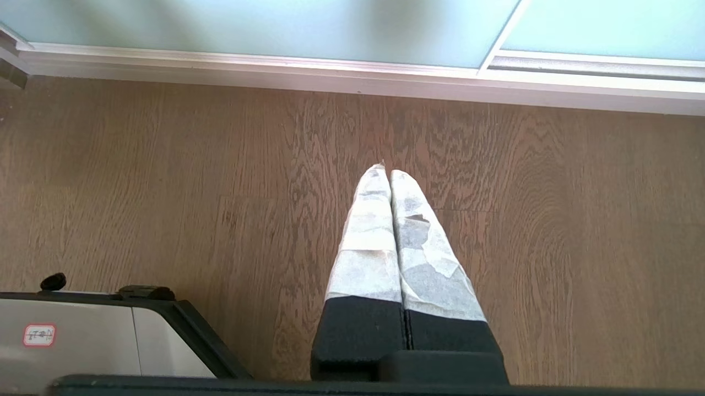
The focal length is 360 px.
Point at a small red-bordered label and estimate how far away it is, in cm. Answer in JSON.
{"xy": [39, 334], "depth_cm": 38.1}
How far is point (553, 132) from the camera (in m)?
0.70
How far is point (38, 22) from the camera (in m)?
0.59
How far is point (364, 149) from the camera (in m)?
0.70
